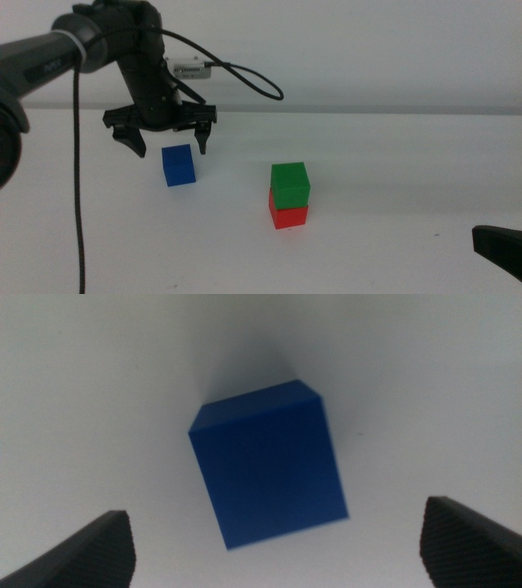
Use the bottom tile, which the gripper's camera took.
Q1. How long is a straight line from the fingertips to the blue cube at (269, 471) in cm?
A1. 2.7

